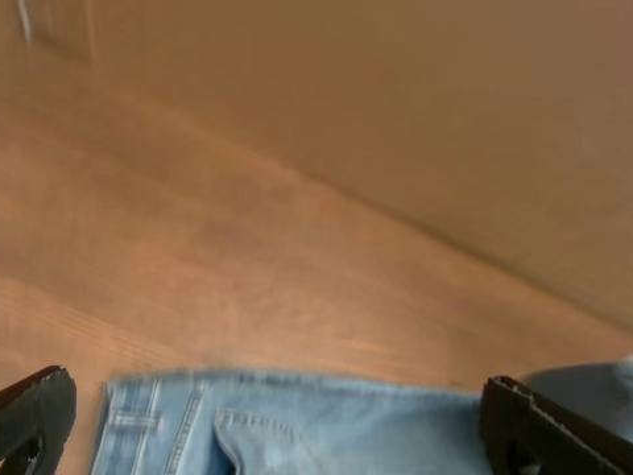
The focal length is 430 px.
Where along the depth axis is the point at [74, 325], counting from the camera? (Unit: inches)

The point at [74, 325] sits 18.4 inches from the camera.

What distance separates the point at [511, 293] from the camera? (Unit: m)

From the viewpoint of this photo, the point at [511, 293] is 0.808 metres away.

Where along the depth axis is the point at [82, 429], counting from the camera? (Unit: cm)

The point at [82, 429] has a depth from the camera of 42.2 centimetres.

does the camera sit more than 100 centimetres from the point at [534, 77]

No

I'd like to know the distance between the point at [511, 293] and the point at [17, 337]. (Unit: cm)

The direct distance between the point at [511, 293] and the point at [17, 337] works out to 77.1 centimetres.

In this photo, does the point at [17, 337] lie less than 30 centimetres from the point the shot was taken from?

No

